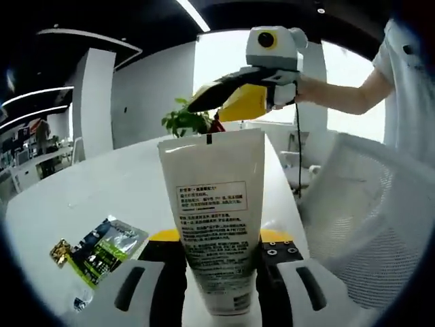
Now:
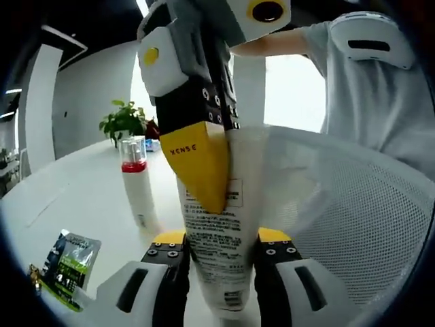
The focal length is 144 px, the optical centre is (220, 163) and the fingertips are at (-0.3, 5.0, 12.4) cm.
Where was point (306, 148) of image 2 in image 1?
[367, 159]
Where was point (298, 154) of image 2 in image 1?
[358, 165]
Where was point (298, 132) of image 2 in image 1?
[362, 141]
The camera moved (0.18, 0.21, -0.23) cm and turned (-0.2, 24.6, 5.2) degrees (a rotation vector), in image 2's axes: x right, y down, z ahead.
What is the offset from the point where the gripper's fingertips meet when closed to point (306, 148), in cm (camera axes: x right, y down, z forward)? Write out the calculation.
In image 1: (367, 159)
Lens distortion: too large to triangulate
Depth by eye ≈ 24.7 cm
Right of the camera ≈ 17.0 cm
Down from the camera ≈ -3.0 cm
Offset = (right, down, depth) − fingertips = (17.0, -3.0, 24.7) − (-0.3, 5.0, 12.4) = (17.3, -8.0, 12.3) cm
Between the fingers? no
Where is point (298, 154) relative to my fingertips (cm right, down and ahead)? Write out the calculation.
In image 1: (358, 165)
Lens distortion: too large to triangulate
Depth by eye ≈ 26.3 cm
Right of the camera ≈ 15.8 cm
Down from the camera ≈ -1.7 cm
Offset = (right, down, depth) − fingertips = (15.8, -1.7, 26.3) − (-0.3, 5.0, 12.4) = (16.1, -6.7, 13.9) cm
Between the fingers? no
